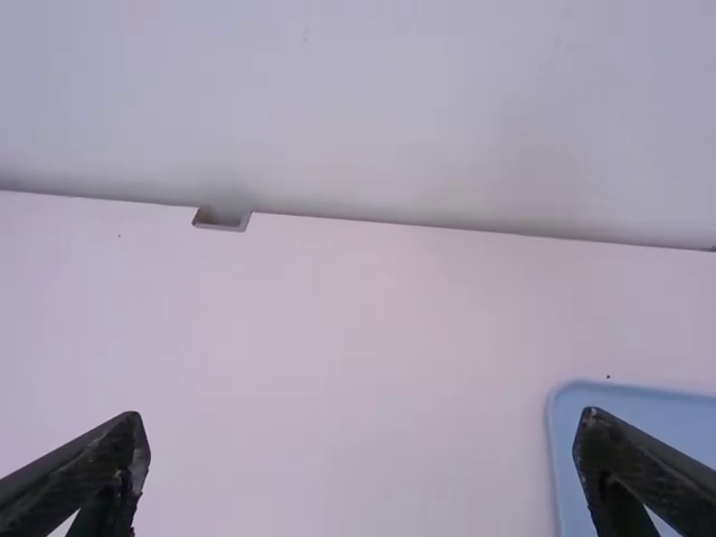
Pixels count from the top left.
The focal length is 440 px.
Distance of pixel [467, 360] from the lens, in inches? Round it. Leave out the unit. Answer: 16
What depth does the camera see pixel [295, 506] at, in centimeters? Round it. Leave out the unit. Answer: 34
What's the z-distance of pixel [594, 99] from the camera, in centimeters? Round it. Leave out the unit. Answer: 38
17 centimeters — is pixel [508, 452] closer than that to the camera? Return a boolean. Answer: False
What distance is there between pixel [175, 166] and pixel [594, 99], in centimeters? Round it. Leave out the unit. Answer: 44
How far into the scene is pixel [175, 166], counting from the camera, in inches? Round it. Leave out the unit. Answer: 20
